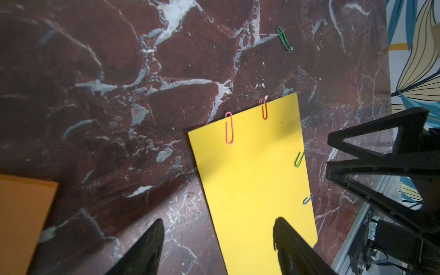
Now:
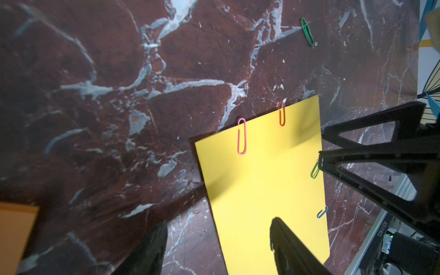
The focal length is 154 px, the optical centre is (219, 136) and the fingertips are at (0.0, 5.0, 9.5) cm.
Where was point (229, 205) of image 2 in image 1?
[220, 190]
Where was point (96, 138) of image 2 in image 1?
[103, 128]
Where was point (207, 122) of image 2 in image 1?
[198, 115]
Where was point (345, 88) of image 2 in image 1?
[322, 87]
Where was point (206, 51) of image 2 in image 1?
[195, 55]
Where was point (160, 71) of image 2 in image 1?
[157, 72]
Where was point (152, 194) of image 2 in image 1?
[152, 177]
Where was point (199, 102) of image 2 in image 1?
[190, 98]
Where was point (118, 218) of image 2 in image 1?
[123, 197]
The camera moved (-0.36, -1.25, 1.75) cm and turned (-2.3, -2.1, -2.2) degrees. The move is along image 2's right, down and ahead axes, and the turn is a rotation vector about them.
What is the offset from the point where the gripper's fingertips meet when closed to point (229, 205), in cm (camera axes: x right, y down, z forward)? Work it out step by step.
Same point in image 1: (220, 190)
Lens distortion: small
Corrected for the turn = (220, 190) rotated by (2.3, 2.1, 2.2) degrees = (224, 183)
Shift in y = 183 − 205 = -22 px
Pixels from centre = 183 − 136 = 47 px
Depth = (focal length × move down − pixels from centre × move ahead) ÷ shift = (154 × (-1.25) − 47 × 1.75) ÷ (-22) = (-192.5 − 82.25) ÷ (-22) = -274.75 ÷ (-22) = 12.5 cm
Right of the camera ≈ 0.8 cm
Down from the camera ≈ 5.3 cm
From the fingertips = (right, down, depth) − fingertips = (0.8, 5.3, 12.5) − (0.0, 5.0, 9.5) = (0.8, 0.3, 3.0) cm
Between the fingers? no
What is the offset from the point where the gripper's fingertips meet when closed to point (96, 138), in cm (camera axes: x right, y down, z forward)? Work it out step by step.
Same point in image 1: (103, 128)
Lens distortion: small
Corrected for the turn = (103, 128) rotated by (2.3, 2.1, 2.2) degrees = (112, 118)
Shift in y = 118 − 138 = -20 px
Pixels from centre = 118 − 136 = -18 px
Depth = (focal length × move down − pixels from centre × move ahead) ÷ shift = (154 × (-1.25) − (-18) × 1.75) ÷ (-20) = (-192.5 − (-31.5)) ÷ (-20) = -161 ÷ (-20) = 8.1 cm
Right of the camera = (x − centre x) × depth ÷ focal length = (96 − 219) × 8.1 ÷ 154 = -6.5 cm
Down from the camera = (y − centre y) × depth ÷ focal length = (138 − 136) × 8.1 ÷ 154 = 0.1 cm
From the fingertips = (right, down, depth) − fingertips = (-6.5, 0.1, 8.1) − (0.0, 5.0, 9.5) = (-6.5, -4.9, -1.4) cm
Between the fingers? no
